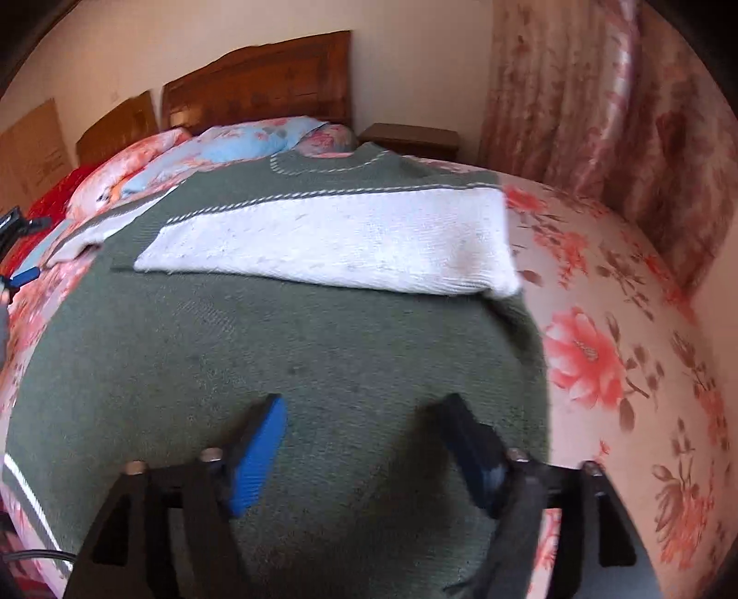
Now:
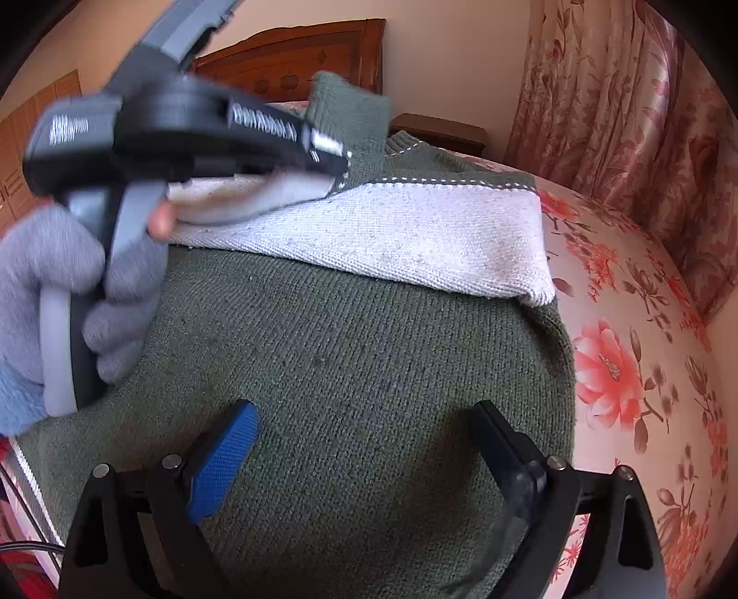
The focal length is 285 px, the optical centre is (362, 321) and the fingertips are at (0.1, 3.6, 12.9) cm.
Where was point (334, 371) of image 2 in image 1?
[308, 377]
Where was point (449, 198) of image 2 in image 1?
[411, 204]
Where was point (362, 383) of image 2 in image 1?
[334, 386]
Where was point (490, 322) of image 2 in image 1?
[456, 318]
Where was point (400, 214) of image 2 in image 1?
[364, 224]
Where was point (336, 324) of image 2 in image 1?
[308, 333]
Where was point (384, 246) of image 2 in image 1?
[349, 256]
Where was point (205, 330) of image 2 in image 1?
[187, 349]
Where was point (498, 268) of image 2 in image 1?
[460, 266]
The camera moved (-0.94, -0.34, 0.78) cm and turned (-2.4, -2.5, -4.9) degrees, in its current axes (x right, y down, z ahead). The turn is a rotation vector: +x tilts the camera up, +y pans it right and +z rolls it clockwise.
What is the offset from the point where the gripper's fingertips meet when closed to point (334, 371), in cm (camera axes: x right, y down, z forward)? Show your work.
In image 1: (308, 377)
Lens distortion: too large to triangulate
Depth: about 12.4 cm
Right of the camera = (x - centre x) * depth / focal length = (334 - 362) * 12.4 / 285 = -1.2 cm
Down from the camera = (y - centre y) * depth / focal length = (371 - 321) * 12.4 / 285 = 2.2 cm
Offset = (right, down, depth) - fingertips = (-1.2, 2.2, 12.4) - (0.1, 3.6, 12.9) = (-1.3, -1.4, -0.5) cm
If I closed now, would that point be between the fingertips? maybe
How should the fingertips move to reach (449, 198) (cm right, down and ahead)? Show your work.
In image 1: (411, 204)
Lens distortion: too large to triangulate
Depth: about 19.2 cm
Right of the camera: about 6.5 cm
Down from the camera: about -9.2 cm
Offset = (right, down, depth) - fingertips = (6.5, -9.2, 19.2) - (0.1, 3.6, 12.9) = (6.4, -12.8, 6.3) cm
If I closed now, would that point be between the fingertips? no
